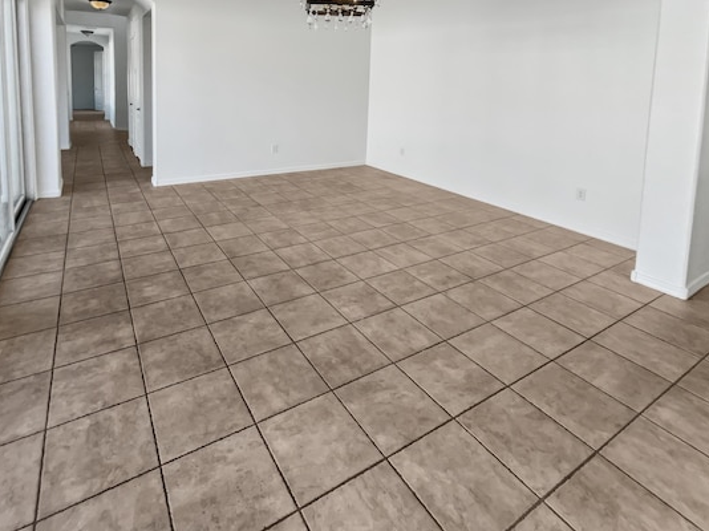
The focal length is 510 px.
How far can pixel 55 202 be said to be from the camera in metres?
5.52

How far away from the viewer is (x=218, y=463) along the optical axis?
6.25 feet

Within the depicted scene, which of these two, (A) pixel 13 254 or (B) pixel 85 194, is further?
(B) pixel 85 194

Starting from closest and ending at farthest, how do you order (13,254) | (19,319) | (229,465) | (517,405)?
(229,465), (517,405), (19,319), (13,254)

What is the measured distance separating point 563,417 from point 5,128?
504 centimetres

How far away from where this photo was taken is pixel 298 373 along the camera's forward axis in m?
2.52

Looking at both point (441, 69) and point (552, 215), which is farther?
point (441, 69)

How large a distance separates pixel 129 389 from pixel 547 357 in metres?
2.13

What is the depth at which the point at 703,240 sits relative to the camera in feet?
12.2

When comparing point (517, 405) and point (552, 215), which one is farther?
point (552, 215)

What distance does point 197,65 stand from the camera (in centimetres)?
643

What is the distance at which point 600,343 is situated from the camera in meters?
2.93

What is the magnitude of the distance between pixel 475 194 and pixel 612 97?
1941 millimetres

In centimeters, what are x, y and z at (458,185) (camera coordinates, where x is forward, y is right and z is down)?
(649, 133, -102)

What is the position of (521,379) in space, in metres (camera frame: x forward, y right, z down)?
(2.54, 0.83, 0.57)

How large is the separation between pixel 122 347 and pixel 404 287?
1872 millimetres

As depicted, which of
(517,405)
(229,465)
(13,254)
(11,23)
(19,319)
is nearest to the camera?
(229,465)

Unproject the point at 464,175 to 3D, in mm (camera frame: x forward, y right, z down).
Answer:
(6376, 1367, -1116)

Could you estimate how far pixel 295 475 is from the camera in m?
1.86

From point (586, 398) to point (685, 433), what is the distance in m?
0.40

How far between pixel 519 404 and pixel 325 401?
2.93ft

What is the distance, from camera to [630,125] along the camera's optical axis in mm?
4522

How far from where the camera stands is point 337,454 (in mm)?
1977
